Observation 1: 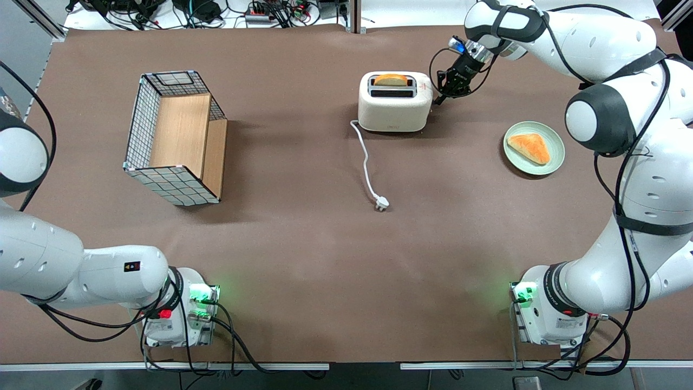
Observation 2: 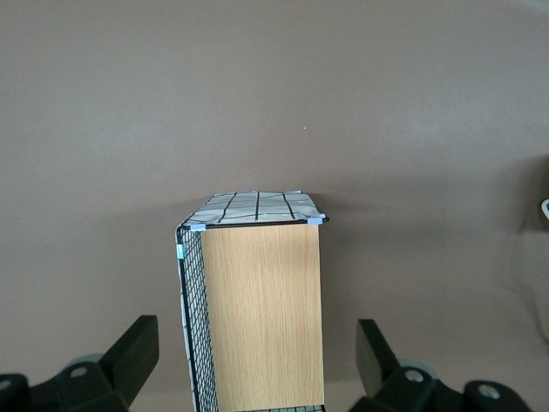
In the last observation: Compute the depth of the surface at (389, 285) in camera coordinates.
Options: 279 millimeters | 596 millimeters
596 millimeters
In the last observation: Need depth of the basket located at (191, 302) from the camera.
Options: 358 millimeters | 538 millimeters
358 millimeters
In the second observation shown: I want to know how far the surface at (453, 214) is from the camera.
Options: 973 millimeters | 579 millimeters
579 millimeters
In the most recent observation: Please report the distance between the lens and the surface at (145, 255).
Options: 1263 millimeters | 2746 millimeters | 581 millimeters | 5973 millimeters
581 millimeters
